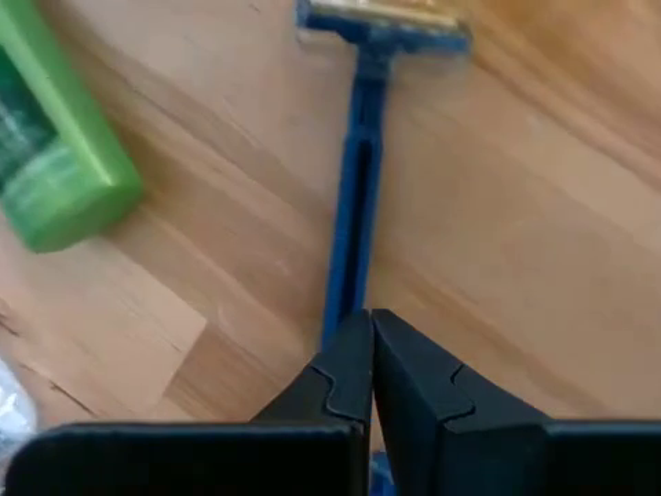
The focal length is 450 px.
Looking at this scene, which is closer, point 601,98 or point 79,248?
point 601,98

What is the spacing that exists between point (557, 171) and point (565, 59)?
0.079 ft

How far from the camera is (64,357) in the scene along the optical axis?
0.473 ft

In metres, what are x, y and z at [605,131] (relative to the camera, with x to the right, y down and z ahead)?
(0.060, -0.025, 0.097)

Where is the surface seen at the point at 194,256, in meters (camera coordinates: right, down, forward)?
(-0.038, 0.003, 0.127)

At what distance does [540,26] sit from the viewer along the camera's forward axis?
98 millimetres

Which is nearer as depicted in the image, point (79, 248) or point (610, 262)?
point (610, 262)

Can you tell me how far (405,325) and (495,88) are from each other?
57mm

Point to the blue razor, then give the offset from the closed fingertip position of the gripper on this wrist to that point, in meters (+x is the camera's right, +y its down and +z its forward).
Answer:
(353, 236), offset (-0.006, -0.022, 0.004)

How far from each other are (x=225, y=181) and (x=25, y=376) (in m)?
0.100

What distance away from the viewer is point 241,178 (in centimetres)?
12.0

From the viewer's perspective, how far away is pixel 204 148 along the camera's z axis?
0.122m

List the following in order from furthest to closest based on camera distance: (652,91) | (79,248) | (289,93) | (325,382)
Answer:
(79,248) > (289,93) > (652,91) > (325,382)

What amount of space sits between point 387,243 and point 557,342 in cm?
4.6

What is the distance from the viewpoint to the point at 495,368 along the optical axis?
0.360 ft

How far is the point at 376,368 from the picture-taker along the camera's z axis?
87 mm

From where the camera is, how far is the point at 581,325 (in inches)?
4.06

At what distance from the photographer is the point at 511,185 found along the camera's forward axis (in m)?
0.103
